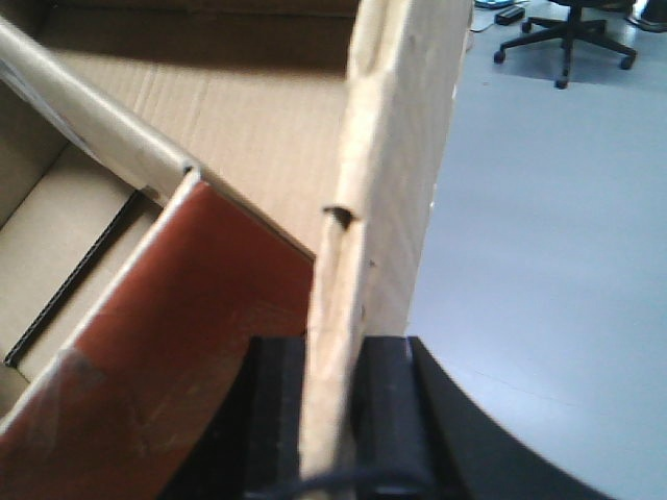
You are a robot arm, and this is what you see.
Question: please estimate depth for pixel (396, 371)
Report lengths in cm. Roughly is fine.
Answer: About 10 cm

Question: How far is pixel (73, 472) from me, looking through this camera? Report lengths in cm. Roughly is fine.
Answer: About 15 cm

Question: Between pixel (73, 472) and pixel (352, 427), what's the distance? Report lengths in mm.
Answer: About 107 mm

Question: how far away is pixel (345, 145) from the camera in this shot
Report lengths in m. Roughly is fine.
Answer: About 0.11 m

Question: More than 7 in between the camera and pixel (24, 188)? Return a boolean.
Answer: True

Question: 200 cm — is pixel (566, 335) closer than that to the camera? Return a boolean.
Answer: True

